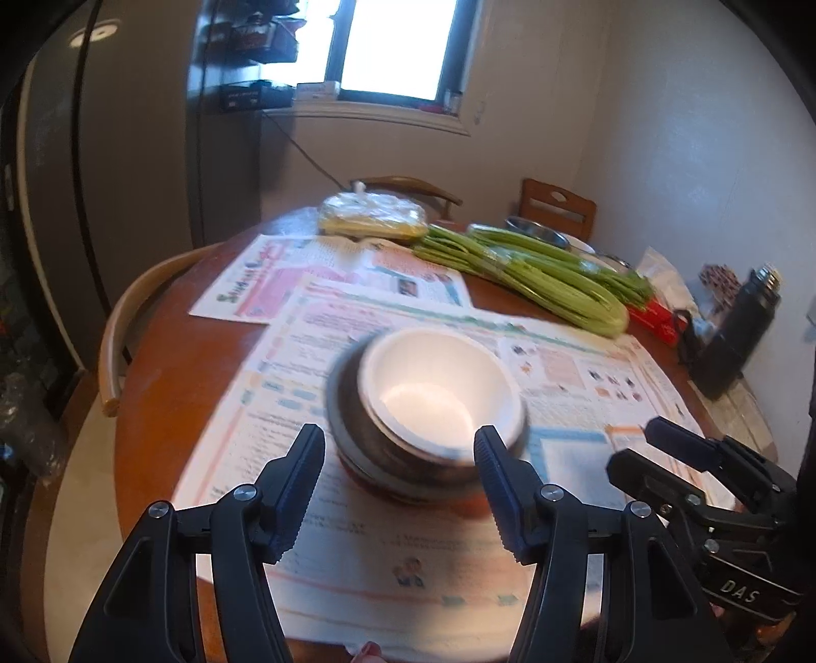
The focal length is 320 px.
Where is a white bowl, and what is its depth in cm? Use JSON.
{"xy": [429, 385], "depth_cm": 24.4}
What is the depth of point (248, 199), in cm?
107.7
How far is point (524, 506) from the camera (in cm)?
7.2
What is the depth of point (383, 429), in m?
0.170
